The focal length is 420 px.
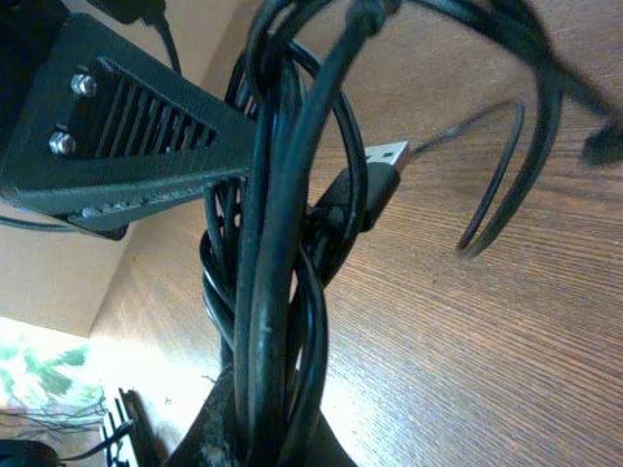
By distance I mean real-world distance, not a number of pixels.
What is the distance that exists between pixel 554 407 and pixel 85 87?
0.726 ft

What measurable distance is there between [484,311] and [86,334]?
0.825 metres

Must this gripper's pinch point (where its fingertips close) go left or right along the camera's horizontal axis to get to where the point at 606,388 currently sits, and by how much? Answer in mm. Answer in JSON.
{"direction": "right", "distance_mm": 126}

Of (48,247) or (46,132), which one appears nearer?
(46,132)

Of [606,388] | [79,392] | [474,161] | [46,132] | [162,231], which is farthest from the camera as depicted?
[79,392]

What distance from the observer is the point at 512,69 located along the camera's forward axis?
27.2 centimetres

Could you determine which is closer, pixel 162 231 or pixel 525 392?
pixel 525 392

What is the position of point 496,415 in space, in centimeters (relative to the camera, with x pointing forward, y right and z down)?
(20.3, 8.5, 8.5)

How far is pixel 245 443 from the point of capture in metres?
0.062

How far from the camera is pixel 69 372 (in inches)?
90.23

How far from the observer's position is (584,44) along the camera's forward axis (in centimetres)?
24.2

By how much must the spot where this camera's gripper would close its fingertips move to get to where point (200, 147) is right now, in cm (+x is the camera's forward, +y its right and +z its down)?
(3.8, -2.6, -6.2)

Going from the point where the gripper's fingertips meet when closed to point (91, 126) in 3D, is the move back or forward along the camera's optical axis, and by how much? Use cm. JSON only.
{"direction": "forward", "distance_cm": 3.5}

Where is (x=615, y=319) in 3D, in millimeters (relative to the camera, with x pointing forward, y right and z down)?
(185, 124, 35)

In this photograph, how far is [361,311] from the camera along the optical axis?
0.290 m

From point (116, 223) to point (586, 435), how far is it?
0.664 ft

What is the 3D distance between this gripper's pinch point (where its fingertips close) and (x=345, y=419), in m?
0.192

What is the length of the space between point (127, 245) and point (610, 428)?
816 millimetres

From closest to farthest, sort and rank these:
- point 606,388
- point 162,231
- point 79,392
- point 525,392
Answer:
point 606,388, point 525,392, point 162,231, point 79,392

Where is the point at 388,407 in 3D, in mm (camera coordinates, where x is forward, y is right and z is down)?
(247, 44, 100)

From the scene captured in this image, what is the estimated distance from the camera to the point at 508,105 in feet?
0.866

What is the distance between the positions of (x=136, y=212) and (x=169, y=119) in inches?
1.46

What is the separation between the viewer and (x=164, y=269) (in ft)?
2.010

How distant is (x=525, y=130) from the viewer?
0.816ft

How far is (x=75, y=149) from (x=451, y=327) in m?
0.202

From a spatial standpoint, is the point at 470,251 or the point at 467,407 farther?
the point at 470,251

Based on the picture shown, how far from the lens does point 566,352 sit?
0.632 feet
